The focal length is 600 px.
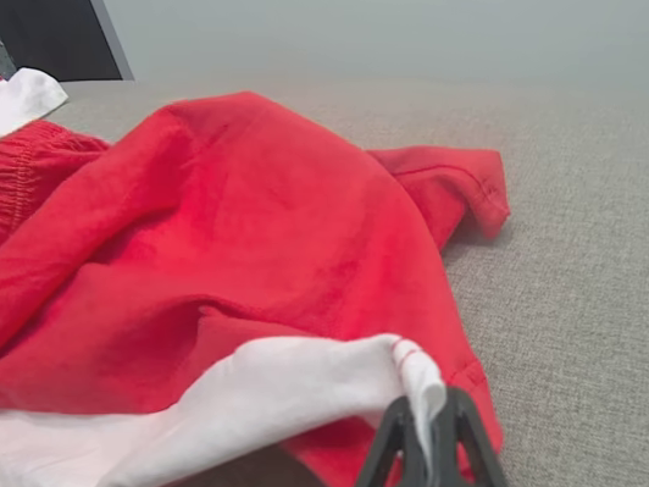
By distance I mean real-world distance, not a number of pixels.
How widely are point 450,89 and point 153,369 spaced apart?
30.6 centimetres

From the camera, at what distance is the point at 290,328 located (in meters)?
0.167

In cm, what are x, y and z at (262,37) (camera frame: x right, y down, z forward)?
(-7.5, -26.2, 86.9)

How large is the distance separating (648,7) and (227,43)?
0.534 metres

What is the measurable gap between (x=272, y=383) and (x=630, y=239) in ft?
0.563

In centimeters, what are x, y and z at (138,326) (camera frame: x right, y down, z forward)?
(-5.5, 2.6, 19.1)

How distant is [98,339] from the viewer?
19.8cm

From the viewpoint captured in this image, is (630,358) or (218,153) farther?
(218,153)

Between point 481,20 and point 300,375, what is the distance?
2.205 feet

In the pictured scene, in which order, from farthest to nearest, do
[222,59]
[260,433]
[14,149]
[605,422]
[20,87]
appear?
[222,59]
[20,87]
[14,149]
[605,422]
[260,433]

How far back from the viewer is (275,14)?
841 millimetres

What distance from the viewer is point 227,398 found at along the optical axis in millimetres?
138

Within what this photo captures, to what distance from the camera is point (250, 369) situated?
134 mm

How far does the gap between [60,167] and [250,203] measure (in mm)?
96

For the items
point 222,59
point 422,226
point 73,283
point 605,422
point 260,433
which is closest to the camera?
point 260,433

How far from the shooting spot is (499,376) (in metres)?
0.185

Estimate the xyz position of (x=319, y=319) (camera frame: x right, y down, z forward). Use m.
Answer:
(-0.002, 0.022, 0.177)

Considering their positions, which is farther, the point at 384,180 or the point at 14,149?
the point at 14,149

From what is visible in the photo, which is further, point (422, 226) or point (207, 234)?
point (207, 234)

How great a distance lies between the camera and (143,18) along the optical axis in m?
0.954

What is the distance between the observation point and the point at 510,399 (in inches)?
6.96

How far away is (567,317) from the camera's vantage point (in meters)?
0.201
